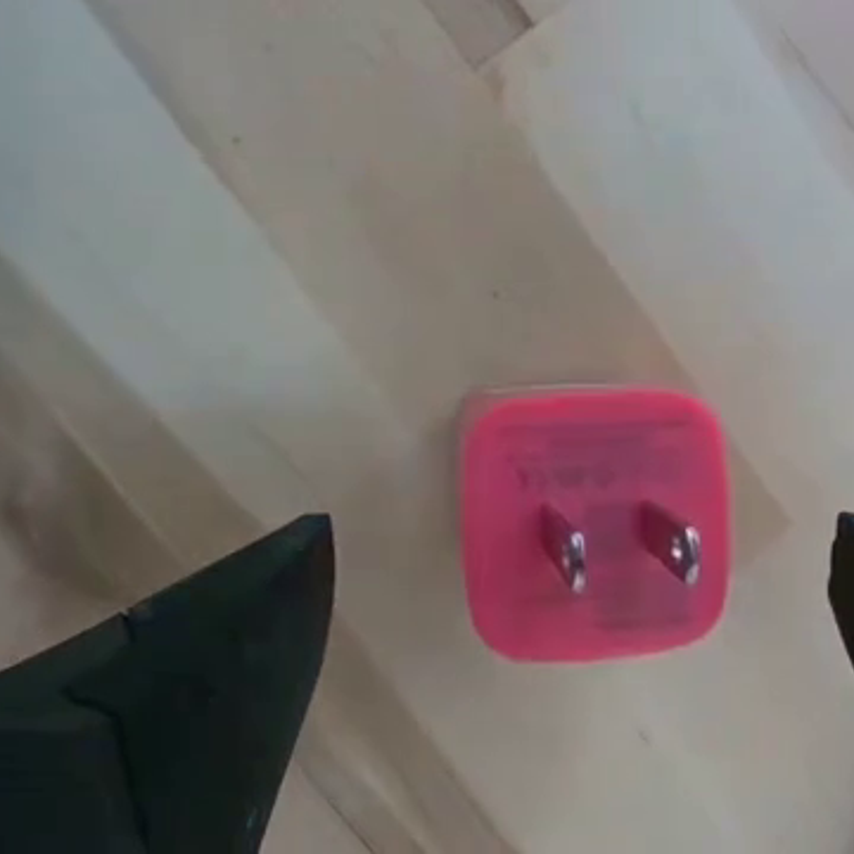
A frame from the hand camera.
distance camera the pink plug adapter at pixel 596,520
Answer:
10 cm.
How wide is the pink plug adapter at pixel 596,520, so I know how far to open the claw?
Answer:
Probably around 3 cm.
